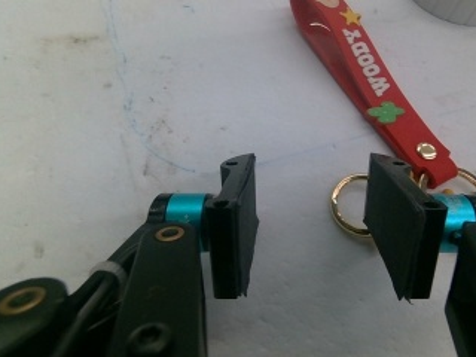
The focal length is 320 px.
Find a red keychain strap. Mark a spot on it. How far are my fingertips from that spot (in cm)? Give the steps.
Where the fingertips would meet: pixel (311, 199), depth ≈ 11.4 cm
Red keychain strap: pixel (329, 23), depth ≈ 13.9 cm
Forward = object depth - fingertip depth = 13.9 - 11.4 = 2.5 cm
Right of the fingertips ≈ 1.0 cm
Down from the fingertips ≈ -7.5 cm
Straight-line distance = √(forward² + right² + down²) = √(2.5² + 1.0² + (-7.5)²) = 8.0 cm
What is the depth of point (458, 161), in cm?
13.4
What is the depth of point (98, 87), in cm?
12.7
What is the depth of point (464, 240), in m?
0.069
